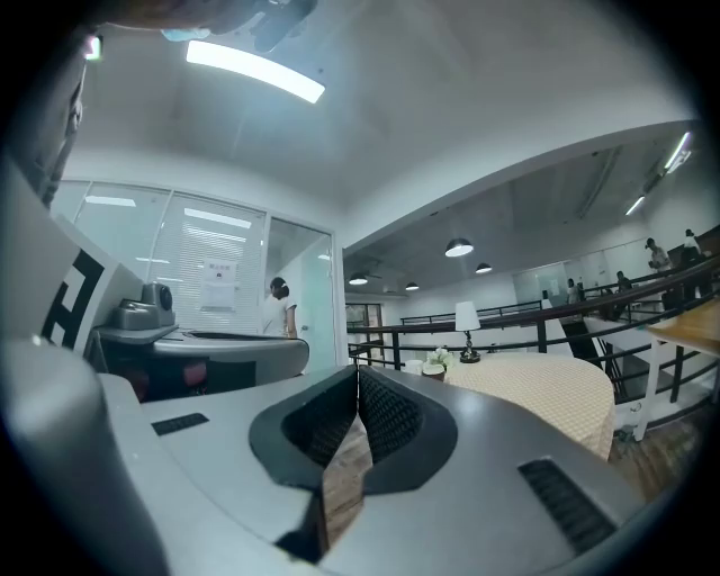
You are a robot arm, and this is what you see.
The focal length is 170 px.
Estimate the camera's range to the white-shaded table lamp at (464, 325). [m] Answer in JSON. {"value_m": 0.92}
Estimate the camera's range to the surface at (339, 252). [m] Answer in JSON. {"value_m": 2.32}
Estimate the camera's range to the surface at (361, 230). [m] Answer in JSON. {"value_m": 2.19}
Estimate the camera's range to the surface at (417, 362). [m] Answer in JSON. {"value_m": 0.72}
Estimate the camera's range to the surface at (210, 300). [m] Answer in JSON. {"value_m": 1.21}
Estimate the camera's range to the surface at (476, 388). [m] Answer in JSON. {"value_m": 0.55}
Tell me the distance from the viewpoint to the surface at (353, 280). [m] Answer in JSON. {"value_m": 4.45}
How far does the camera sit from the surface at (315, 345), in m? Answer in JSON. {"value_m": 2.33}
